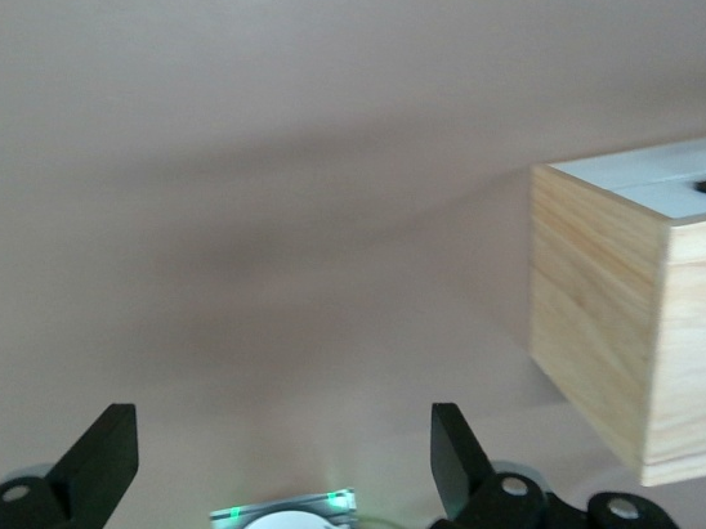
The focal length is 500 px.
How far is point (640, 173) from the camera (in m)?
0.48
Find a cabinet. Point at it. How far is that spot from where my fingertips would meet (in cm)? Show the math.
Where the fingertips would meet: at (285, 414), depth ~ 16.4 cm
Cabinet: at (622, 324), depth ~ 44.2 cm
Ahead = object depth - fingertip depth = 44.2 - 16.4 = 27.8 cm
Right of the fingertips ~ 28.3 cm
Down from the fingertips ~ 2.7 cm
Distance = sqrt(ahead**2 + right**2 + down**2) = sqrt(27.8**2 + 28.3**2 + 2.7**2) = 39.8 cm
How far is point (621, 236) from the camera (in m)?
0.42
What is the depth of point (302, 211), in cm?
54.3
